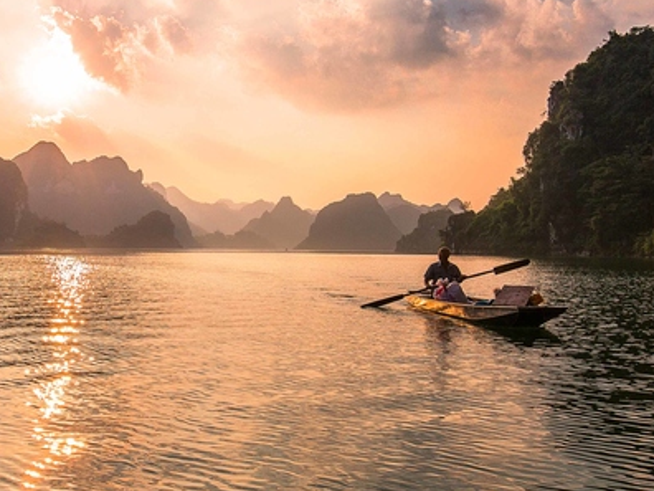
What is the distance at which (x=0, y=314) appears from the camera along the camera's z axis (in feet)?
115

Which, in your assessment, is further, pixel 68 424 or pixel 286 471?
pixel 68 424

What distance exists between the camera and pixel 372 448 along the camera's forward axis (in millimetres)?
13348

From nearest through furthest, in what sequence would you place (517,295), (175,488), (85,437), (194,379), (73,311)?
(175,488) < (85,437) < (194,379) < (517,295) < (73,311)

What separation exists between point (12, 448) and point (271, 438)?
5.06 metres

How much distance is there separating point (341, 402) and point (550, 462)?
565 cm

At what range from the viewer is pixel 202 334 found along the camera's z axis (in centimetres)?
2960

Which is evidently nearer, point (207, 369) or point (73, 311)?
point (207, 369)

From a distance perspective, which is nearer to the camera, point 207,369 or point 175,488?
point 175,488

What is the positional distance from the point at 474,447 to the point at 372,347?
12.9 metres

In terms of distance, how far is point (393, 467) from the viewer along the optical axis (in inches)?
481

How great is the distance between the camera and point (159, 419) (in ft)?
49.5

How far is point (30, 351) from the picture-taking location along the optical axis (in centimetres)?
2379

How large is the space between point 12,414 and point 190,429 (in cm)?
442

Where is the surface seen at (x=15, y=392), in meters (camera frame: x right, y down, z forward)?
(-8.38, 3.92, 17.13)

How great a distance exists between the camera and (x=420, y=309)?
37.2 m

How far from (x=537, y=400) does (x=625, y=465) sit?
198 inches

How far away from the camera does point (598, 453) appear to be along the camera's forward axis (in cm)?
1360

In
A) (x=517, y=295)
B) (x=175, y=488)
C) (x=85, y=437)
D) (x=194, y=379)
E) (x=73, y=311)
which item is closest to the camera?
(x=175, y=488)

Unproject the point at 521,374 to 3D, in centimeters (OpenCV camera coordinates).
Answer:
(538, 375, 2140)

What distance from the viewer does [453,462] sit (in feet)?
41.5

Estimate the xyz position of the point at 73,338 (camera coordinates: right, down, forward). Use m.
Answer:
(-10.86, 3.90, 27.46)

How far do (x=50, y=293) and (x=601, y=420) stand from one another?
4295 cm
